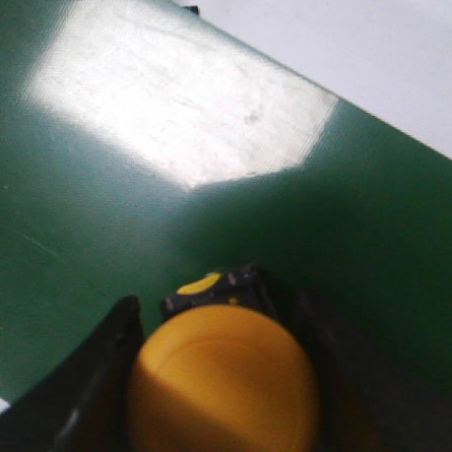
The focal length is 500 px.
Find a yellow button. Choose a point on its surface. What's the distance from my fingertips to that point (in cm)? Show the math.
Where the fingertips would meet: at (223, 332), depth ≈ 11.7 cm
Yellow button: at (222, 381), depth ≈ 9.1 cm
Forward = object depth - fingertip depth = 9.1 - 11.7 = -2.6 cm
Right of the fingertips ≈ 0.0 cm
Down from the fingertips ≈ 0.2 cm
Distance = sqrt(forward^2 + right^2 + down^2) = sqrt((-2.6)^2 + 0.0^2 + 0.2^2) = 2.6 cm
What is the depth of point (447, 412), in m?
0.069
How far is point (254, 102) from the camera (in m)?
0.166
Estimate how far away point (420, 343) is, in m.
0.160
